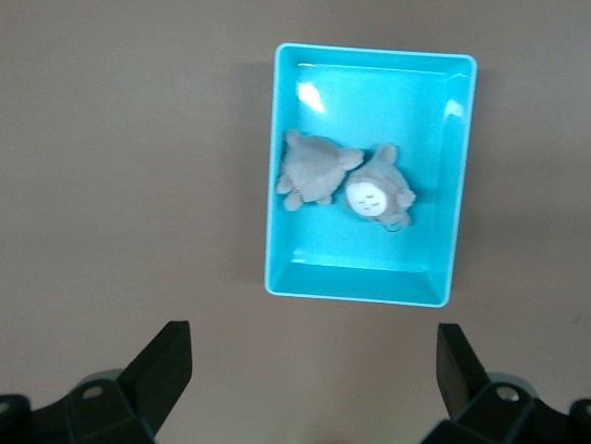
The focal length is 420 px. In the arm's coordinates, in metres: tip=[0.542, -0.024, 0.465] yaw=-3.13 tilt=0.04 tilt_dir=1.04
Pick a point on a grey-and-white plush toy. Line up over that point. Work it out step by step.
Grey-and-white plush toy: pixel (316, 165)
Where the gripper would land: (340, 191)
Gap right in the image ≈ -0.028 m
Gap up in the image ≈ 0.045 m
Image right, in the arm's axes = (cos(yaw), sin(yaw)) = (cos(-3.13), sin(-3.13)) = (-1.000, -0.012)
Image up, in the arm's axes = (-sin(yaw), cos(yaw)) = (0.012, -1.000)
Move = gap right × image right + gap up × image up = -0.028 × (-1.000, -0.012) + 0.045 × (0.012, -1.000) = (0.029, -0.045) m
New position = tip + move = (0.542, -0.024) + (0.029, -0.045) = (0.571, -0.069) m
Length of the move = √(0.029² + (-0.045)²) = 0.054 m
Lined up to begin with (within 0.02 m)? 0.054 ≥ 0.02, so no
